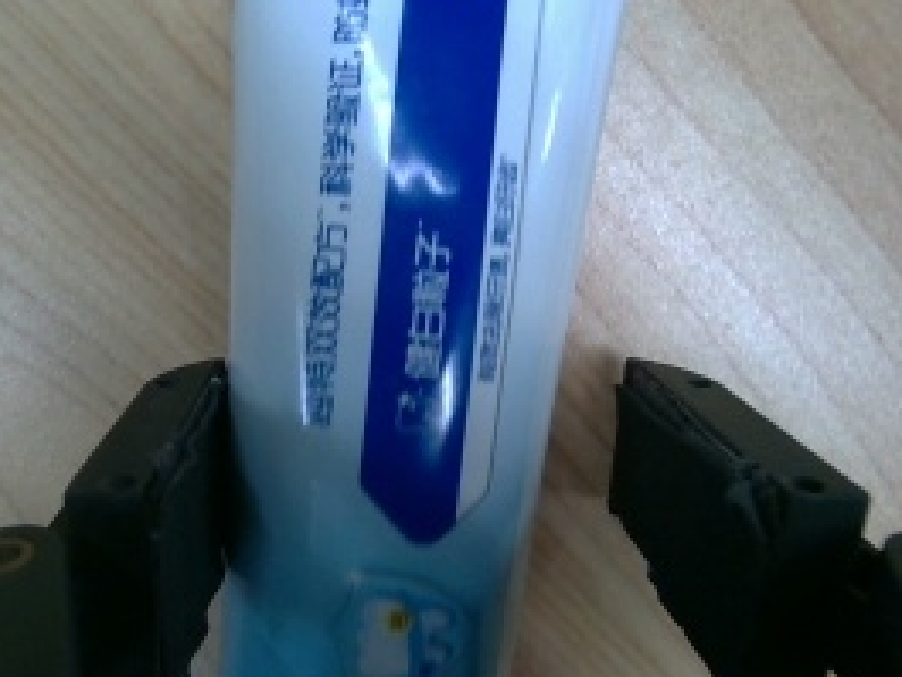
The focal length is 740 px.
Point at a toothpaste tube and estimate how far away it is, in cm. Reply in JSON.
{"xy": [423, 69], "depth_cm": 6.4}
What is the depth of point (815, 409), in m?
0.107
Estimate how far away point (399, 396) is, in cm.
7.0
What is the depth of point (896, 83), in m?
0.098
